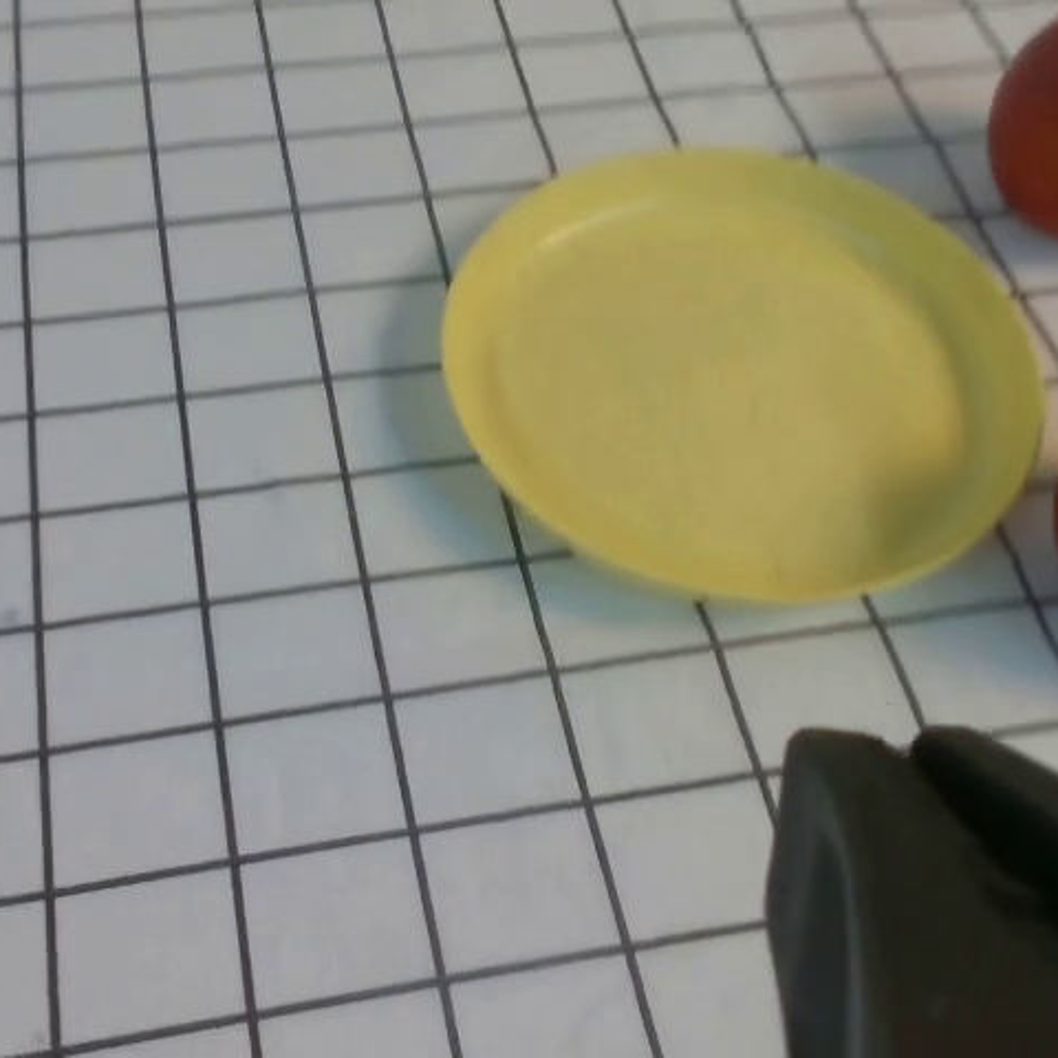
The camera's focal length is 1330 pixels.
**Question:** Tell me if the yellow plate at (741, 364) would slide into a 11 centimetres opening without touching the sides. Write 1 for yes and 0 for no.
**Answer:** 0

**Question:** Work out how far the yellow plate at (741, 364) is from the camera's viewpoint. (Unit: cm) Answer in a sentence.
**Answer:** The camera sees the yellow plate at (741, 364) at a depth of 44.6 centimetres.

